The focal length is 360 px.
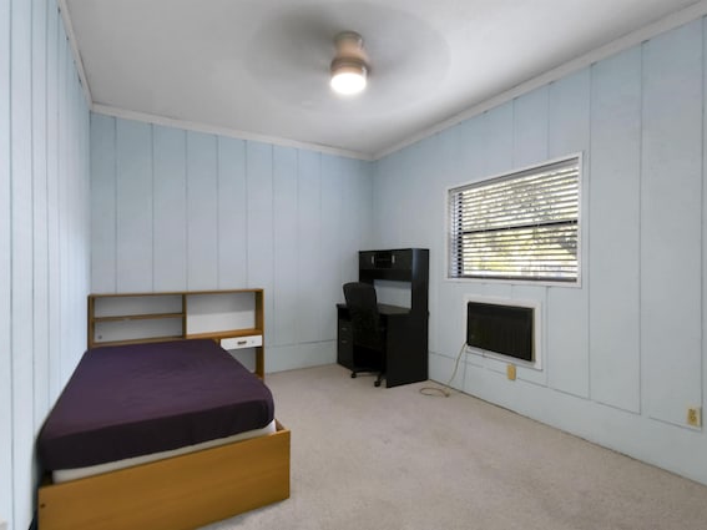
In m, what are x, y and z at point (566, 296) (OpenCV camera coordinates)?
(1.57, 0.23, 2.69)

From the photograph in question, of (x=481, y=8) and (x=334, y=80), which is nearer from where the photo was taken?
(x=481, y=8)

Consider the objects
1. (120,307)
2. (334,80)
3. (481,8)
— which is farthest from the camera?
(120,307)

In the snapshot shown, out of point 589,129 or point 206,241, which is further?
point 206,241

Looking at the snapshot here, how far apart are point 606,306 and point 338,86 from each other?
2367 mm

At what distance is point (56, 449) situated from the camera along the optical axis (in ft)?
4.49

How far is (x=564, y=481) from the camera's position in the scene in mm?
2042

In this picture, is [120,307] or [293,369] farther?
[293,369]

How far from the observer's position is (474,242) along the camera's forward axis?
11.4 ft

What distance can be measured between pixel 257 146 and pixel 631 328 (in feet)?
12.4

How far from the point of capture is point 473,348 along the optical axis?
3.37m

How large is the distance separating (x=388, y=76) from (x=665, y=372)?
269cm

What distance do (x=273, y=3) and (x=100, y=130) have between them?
2.29 meters

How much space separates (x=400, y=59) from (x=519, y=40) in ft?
2.52

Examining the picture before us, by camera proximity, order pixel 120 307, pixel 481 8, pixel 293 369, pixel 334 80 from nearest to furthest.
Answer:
pixel 481 8, pixel 334 80, pixel 120 307, pixel 293 369

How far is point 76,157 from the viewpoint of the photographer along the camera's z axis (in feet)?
8.01

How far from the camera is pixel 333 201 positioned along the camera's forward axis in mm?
4537

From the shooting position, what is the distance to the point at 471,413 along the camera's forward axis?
299 cm

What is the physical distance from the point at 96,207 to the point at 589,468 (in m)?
4.33

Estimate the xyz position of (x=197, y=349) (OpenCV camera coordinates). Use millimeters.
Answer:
(-1281, 695, 2871)

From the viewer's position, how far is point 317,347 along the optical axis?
4374 mm

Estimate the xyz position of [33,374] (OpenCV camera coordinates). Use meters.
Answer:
(-1.26, 0.43, 1.35)

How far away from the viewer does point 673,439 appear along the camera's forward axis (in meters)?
2.15
